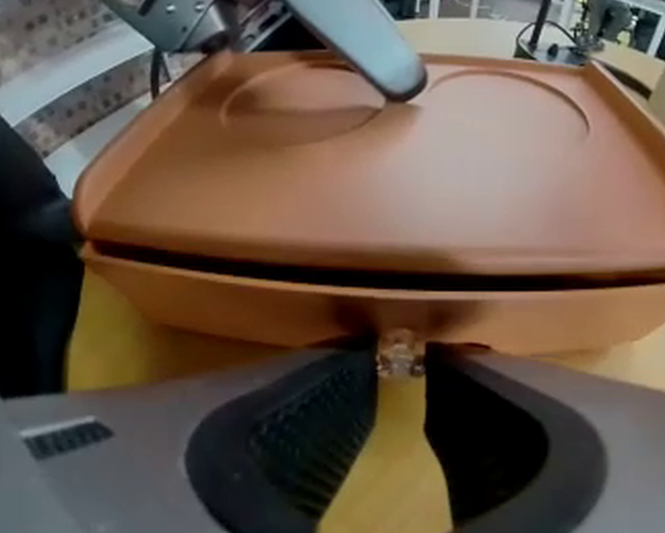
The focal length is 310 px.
(1) Range to the spot at pixel [374, 160]? Roughly is fine.
Solution: 107 millimeters.
(2) Would you say the small clasp at [395, 358] is behind the spot at pixel [461, 364], depth-wise, from the camera's view?
Solution: Yes.
(3) Which is closer to where the photo was taken from, the spot at pixel [184, 310] or the spot at pixel [211, 403]?
Solution: The spot at pixel [211, 403].
